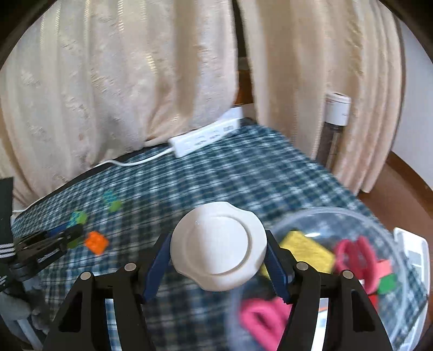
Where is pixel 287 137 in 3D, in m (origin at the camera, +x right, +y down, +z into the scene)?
(0.228, -0.170, 0.487)

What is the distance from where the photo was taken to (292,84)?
1.186ft

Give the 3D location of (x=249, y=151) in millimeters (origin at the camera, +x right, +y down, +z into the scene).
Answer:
(71, -85, 353)

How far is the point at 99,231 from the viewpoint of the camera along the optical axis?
24.6 cm

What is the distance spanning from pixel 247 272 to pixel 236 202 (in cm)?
16.5

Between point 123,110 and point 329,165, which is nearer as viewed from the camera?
point 123,110

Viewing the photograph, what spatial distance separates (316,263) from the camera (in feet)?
0.433

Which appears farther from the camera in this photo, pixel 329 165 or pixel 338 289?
pixel 329 165

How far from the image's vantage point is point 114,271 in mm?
186

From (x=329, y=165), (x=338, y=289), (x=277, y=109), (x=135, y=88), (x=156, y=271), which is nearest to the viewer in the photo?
(x=338, y=289)

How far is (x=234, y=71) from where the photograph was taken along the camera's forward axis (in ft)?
1.023

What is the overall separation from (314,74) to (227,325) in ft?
1.717

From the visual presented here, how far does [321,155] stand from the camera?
51.6cm

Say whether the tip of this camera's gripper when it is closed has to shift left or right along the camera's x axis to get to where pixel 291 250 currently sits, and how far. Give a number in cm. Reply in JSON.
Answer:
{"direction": "right", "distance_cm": 7.2}

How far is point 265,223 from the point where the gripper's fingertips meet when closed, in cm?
11.0

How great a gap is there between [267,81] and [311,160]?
289mm

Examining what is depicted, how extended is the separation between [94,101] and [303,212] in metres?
0.448

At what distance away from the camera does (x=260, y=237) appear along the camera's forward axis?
0.104 metres

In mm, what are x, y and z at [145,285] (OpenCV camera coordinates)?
(-34, 45, 64)

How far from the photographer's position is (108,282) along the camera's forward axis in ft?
0.206

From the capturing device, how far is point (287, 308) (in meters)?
0.112

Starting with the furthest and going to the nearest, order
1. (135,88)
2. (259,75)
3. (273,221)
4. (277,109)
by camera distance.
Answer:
(277,109) > (259,75) > (135,88) > (273,221)

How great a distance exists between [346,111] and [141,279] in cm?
61.8

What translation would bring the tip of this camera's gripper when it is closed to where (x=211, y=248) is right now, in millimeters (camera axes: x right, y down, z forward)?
(-5, 1, -24)

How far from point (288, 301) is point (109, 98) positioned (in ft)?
1.372

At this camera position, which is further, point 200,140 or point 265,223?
point 200,140

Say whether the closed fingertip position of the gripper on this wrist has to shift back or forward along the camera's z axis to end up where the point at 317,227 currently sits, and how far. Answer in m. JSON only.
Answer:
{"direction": "forward", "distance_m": 0.065}
